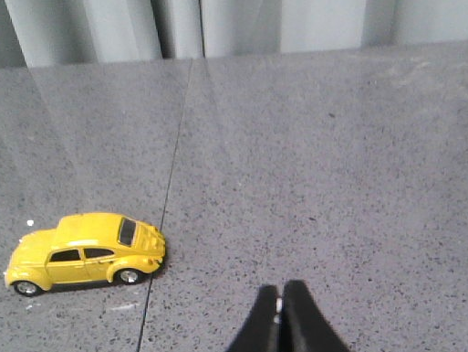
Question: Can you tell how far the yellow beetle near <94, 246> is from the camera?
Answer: 0.303 m

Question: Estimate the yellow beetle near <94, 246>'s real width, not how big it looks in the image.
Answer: 0.048 m

